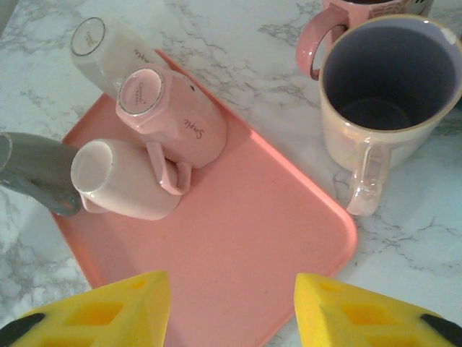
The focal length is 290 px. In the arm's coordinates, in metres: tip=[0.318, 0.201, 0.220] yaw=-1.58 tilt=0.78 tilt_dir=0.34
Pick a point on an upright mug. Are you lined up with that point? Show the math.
Upright mug: pixel (389, 94)
Where the gripper would land if lowered vertically: (300, 270)
Error right in the image ≈ 0.097 m
Error up in the image ≈ 0.159 m
Image right, in the arm's axes = (cos(yaw), sin(yaw)) = (cos(-1.58), sin(-1.58)) = (-0.009, -1.000)
Image up, in the arm's axes = (-sin(yaw), cos(yaw)) = (1.000, -0.009)
Move = error right · image right + error up · image up = 0.097 · (-0.009, -1.000) + 0.159 · (1.000, -0.009) = (0.158, -0.098) m
Target = tip + move = (0.318, 0.201) + (0.158, -0.098) = (0.476, 0.103) m
Distance to move = √(0.158² + (-0.098)²) = 0.186 m
Lined up (within 0.02 m)? 0.186 ≥ 0.02, so no
